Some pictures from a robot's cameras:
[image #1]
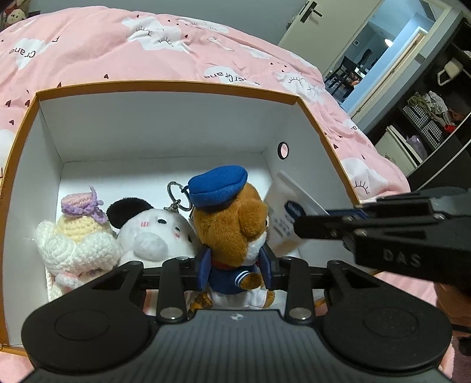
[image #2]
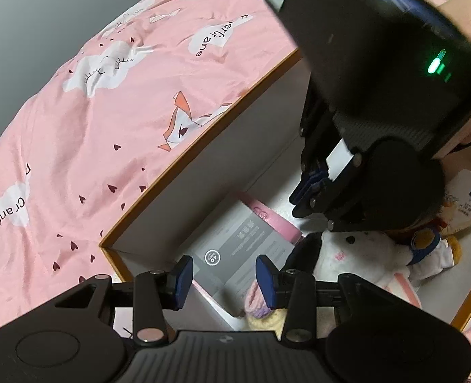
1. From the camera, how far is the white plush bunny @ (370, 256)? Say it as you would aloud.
one hundred fifty-one millimetres
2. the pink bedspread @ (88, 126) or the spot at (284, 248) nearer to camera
the spot at (284, 248)
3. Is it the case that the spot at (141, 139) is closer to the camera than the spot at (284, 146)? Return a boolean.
false
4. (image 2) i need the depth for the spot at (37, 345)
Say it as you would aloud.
forty millimetres
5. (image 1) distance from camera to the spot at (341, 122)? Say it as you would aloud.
six hundred eighty-one millimetres
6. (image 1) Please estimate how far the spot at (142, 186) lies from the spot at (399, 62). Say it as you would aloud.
three thousand three hundred forty-eight millimetres
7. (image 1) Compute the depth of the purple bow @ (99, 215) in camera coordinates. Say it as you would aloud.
one hundred fifty-four millimetres
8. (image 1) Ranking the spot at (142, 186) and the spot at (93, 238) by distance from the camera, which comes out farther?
the spot at (142, 186)
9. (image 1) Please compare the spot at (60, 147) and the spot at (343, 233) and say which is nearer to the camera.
the spot at (343, 233)
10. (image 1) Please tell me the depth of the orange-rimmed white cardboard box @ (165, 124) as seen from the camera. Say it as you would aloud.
two hundred twenty-one millimetres
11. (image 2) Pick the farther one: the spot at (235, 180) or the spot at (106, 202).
the spot at (106, 202)
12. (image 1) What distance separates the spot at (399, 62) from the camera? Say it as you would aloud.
one thousand eight hundred ninety-two millimetres
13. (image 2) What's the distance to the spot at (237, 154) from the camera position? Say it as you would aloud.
two hundred thirteen millimetres
